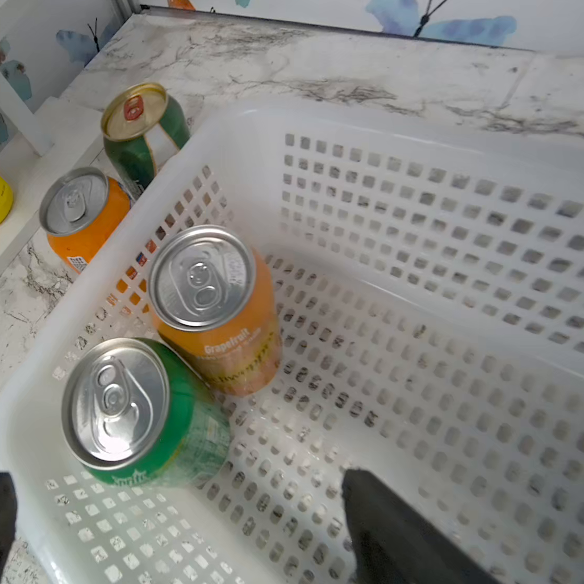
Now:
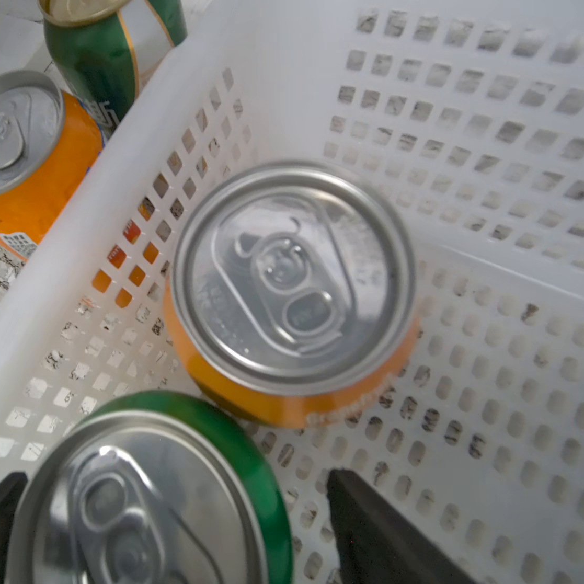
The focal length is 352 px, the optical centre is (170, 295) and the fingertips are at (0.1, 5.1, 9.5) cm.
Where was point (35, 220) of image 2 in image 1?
[88, 250]
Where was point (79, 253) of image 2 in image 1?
[110, 269]
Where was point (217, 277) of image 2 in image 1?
[169, 280]
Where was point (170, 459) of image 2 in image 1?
[137, 361]
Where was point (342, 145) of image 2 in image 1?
[291, 209]
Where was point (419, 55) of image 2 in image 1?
[321, 160]
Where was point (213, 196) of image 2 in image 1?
[172, 242]
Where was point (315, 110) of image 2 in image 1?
[269, 187]
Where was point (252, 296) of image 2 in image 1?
[183, 289]
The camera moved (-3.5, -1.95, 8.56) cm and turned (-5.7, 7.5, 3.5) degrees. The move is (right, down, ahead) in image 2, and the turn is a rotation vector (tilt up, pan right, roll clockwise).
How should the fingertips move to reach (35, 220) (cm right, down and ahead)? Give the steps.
In image 1: (88, 250)
Lens distortion: small
With the camera's turn undone = (88, 250) rotated by (5.7, -7.5, -3.5) degrees = (32, 218)
Disparity in x = 32 - 35 = -3 px, too small to triangulate
Depth by eye ≈ 13.2 cm
Right of the camera ≈ -5.1 cm
Down from the camera ≈ -2.6 cm
From the fingertips = (right, down, depth) - fingertips = (-5.1, -2.6, 13.2) - (0.1, 5.1, 9.5) = (-5.2, -7.7, 3.7) cm
Between the fingers? no
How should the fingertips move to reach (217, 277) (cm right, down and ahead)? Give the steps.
In image 1: (169, 280)
Lens distortion: small
With the camera's turn undone = (169, 280) rotated by (5.7, -7.5, -3.5) degrees = (120, 246)
Disparity in x = 120 - 217 = -97 px
Pixels from centre = 120 - 170 = -50 px
Depth = (focal length · move right - pixels from centre · move ahead) / disparity = (352 · (-3.5) - (-50) · 8.56) / (-97) = (-1232 - (-428)) / (-97) = -804 / (-97) = 8.3 cm
Right of the camera = (x - centre x) · depth / focal length = (217 - 170) · 8.3 / 352 = 1.1 cm
Down from the camera = (y - centre y) · depth / focal length = (277 - 295) · 8.3 / 352 = -0.4 cm
From the fingertips = (right, down, depth) - fingertips = (1.1, -0.4, 8.3) - (0.1, 5.1, 9.5) = (1.0, -5.5, -1.2) cm
Between the fingers? no
